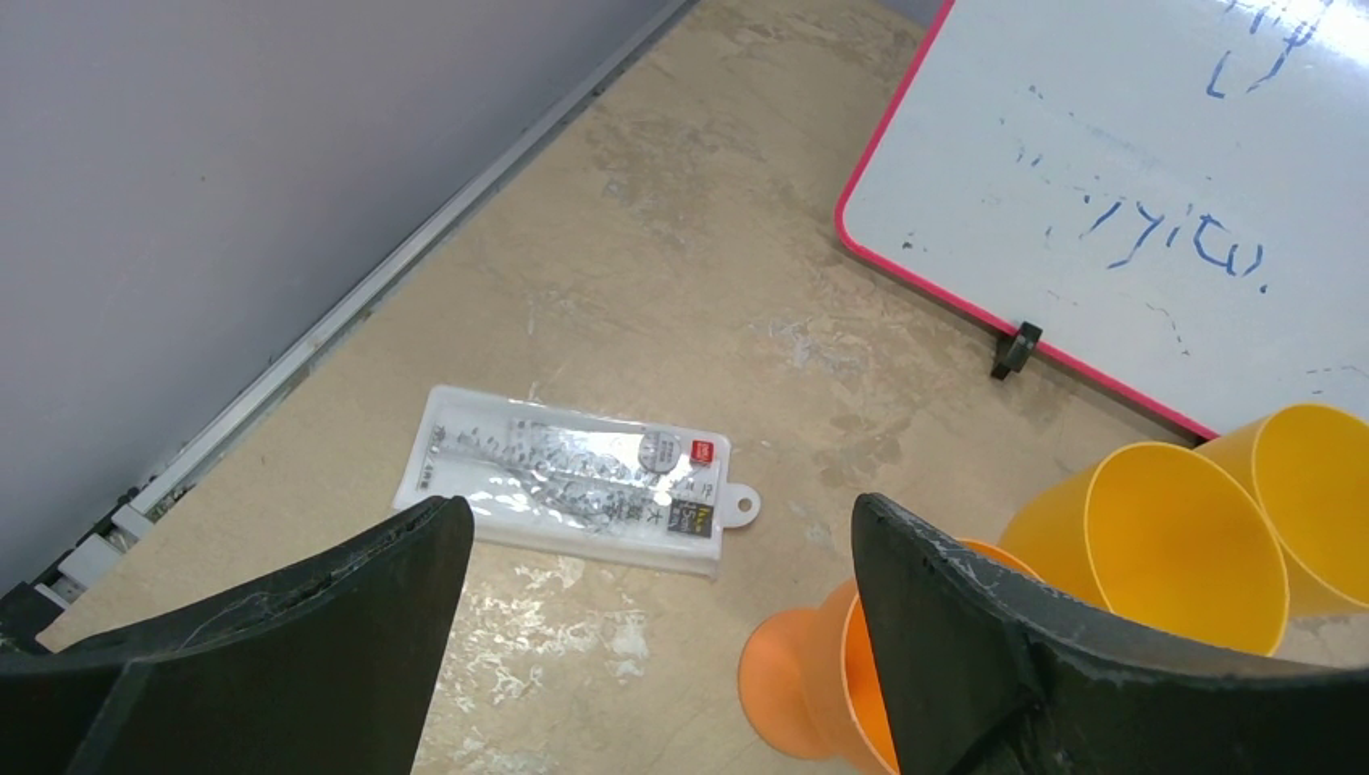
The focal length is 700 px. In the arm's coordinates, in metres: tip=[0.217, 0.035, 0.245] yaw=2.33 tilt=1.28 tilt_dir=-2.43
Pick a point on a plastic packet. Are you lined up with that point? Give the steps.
Plastic packet: pixel (586, 485)
Spot straight below the gripper: (603, 637)
Gap right in the picture: about -0.014 m
Gap up in the picture: about 0.080 m
Picture right, in the arm's axes = (cos(yaw), sin(yaw)) = (cos(2.33), sin(2.33)) = (-0.688, 0.725)
Picture up, in the arm's axes = (-sin(yaw), cos(yaw)) = (-0.725, -0.688)
Move = gap right * picture right + gap up * picture up = -0.014 * (-0.688, 0.725) + 0.080 * (-0.725, -0.688) = (-0.048, -0.065) m
Target = tip + move = (0.217, 0.035) + (-0.048, -0.065) = (0.169, -0.030) m
Distance to move = sqrt((-0.048)^2 + (-0.065)^2) = 0.081 m
Lined up (within 0.02 m)? 0.081 >= 0.02, so no
